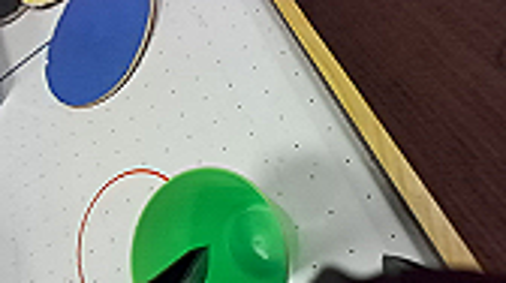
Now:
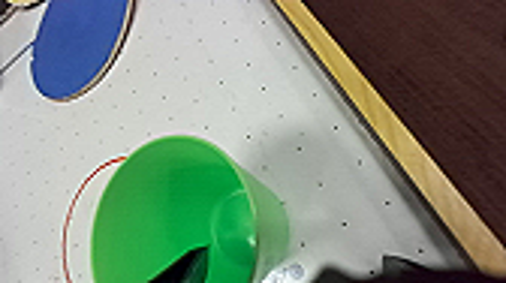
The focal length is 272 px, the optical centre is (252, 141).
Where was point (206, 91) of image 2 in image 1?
[224, 113]
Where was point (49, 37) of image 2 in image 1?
[65, 42]
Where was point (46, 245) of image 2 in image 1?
[60, 249]
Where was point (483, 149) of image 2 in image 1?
[470, 163]
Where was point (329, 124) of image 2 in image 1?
[342, 157]
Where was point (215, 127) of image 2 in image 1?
[233, 150]
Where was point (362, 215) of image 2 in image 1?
[369, 244]
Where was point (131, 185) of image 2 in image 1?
[166, 212]
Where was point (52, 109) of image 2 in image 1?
[67, 115]
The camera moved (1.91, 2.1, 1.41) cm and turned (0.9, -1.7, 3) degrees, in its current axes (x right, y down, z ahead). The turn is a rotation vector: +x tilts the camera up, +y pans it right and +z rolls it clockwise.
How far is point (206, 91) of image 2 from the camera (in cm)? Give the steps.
Match in image 1: (224, 113)
Lens distortion: small
Corrected for the turn = (224, 113) rotated by (-0.9, 1.7, -3) degrees = (231, 119)
Disparity in y = 119 - 91 = 28 px
Pixels from centre = 119 - 141 = -22 px
Depth = (focal length * move down - pixels from centre * move ahead) / disparity = (272 * 2.1 - (-22) * 1.41) / 28 = (571.2 - (-31.02)) / 28 = 602.22 / 28 = 21.5 cm
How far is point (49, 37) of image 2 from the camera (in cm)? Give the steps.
Match in image 1: (65, 42)
Lens distortion: small
Corrected for the turn = (65, 42) rotated by (-0.9, 1.7, -3) degrees = (73, 58)
Disparity in x = 73 - 49 = 24 px
Pixels from centre = 73 - 252 = -179 px
Depth = (focal length * move right - pixels from centre * move ahead) / disparity = (272 * 1.91 - (-179) * 1.41) / 24 = (519.52 - (-252.39)) / 24 = 771.91 / 24 = 32.2 cm
